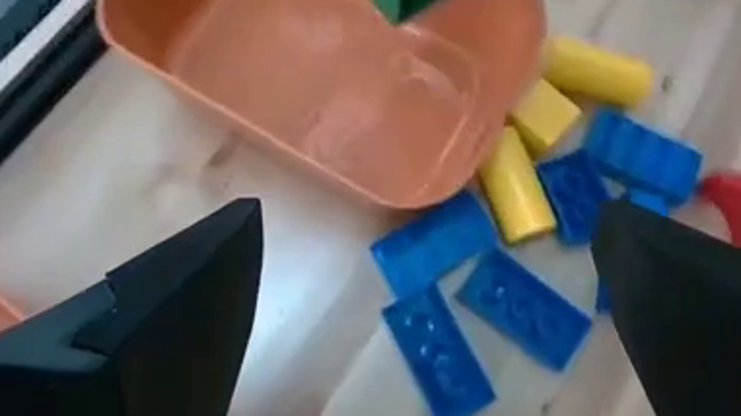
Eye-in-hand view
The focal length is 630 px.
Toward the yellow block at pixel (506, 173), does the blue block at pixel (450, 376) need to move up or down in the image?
up
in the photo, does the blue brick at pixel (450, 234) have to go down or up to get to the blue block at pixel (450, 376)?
down
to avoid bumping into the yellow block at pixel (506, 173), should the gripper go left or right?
left
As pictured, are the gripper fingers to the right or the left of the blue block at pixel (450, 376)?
left
